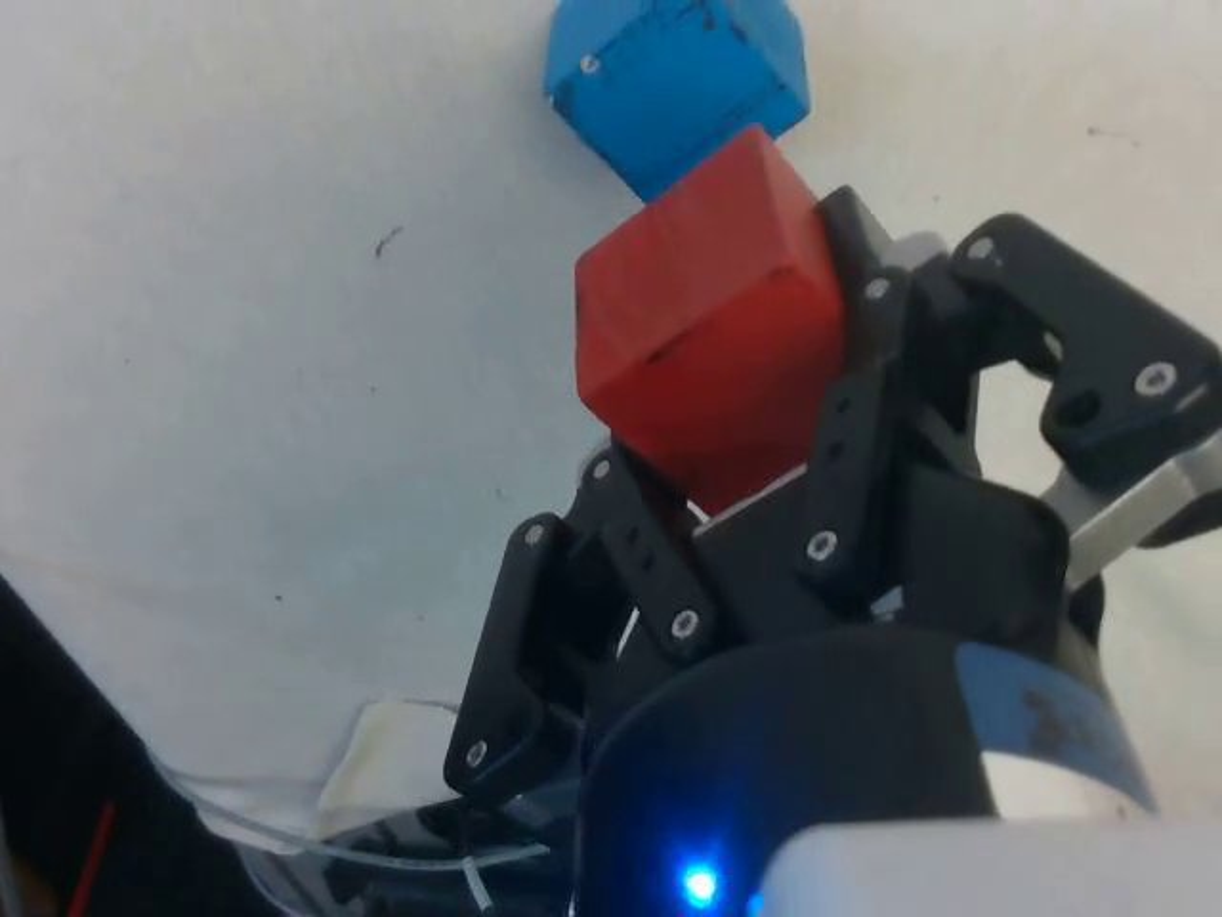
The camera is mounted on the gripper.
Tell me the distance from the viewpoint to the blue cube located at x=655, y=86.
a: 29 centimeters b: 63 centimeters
a
